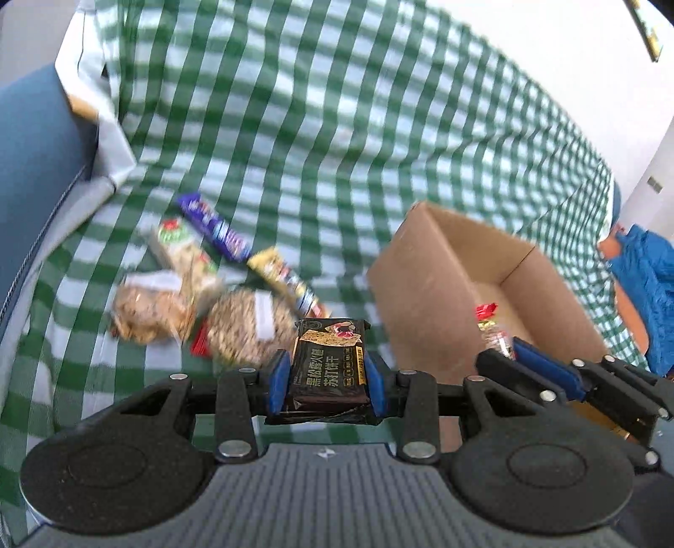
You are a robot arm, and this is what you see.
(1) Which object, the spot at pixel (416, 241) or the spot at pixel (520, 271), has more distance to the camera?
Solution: spot at pixel (520, 271)
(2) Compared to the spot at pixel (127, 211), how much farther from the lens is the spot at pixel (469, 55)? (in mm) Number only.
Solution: 158
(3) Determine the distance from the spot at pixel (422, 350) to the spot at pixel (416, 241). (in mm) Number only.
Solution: 118
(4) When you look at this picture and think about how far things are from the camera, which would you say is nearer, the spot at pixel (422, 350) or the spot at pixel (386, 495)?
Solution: spot at pixel (386, 495)
